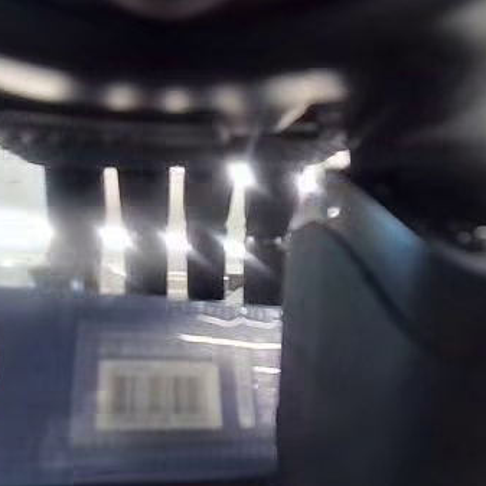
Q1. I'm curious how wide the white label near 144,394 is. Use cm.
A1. 1.0

